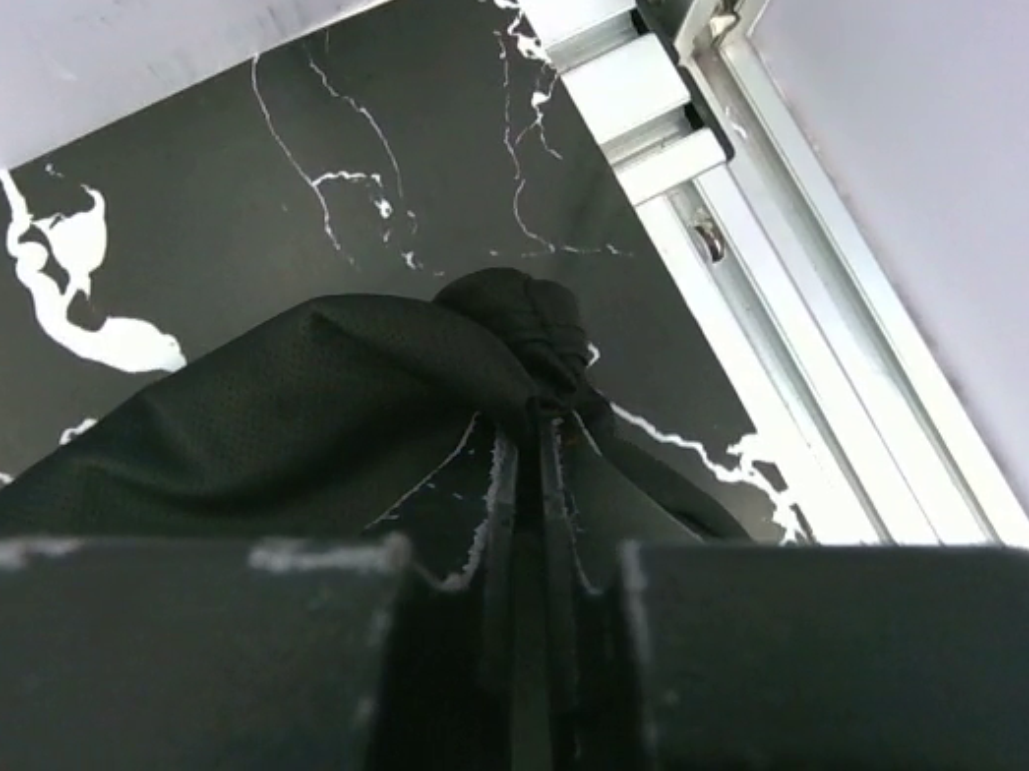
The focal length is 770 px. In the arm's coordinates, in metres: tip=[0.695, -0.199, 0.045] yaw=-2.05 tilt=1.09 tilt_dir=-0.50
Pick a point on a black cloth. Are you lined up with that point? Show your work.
Black cloth: at (300, 429)
Where the gripper would land, going straight down: (525, 421)
Gap right in the image ≈ -0.047 m
Gap up in the image ≈ -0.003 m
Image right, in the arm's axes = (cos(yaw), sin(yaw)) = (cos(-2.05), sin(-2.05)) = (-0.461, -0.887)
Image up, in the arm's axes = (-sin(yaw), cos(yaw)) = (0.887, -0.461)
Move = gap right × image right + gap up × image up = -0.047 × (-0.461, -0.887) + (-0.003) × (0.887, -0.461) = (0.019, 0.043) m
Goal = tip + move = (0.695, -0.199) + (0.019, 0.043) = (0.714, -0.156) m
Length of the move = √(0.019² + 0.043²) = 0.047 m
Lined up (within 0.02 m)? 0.047 ≥ 0.02, so no
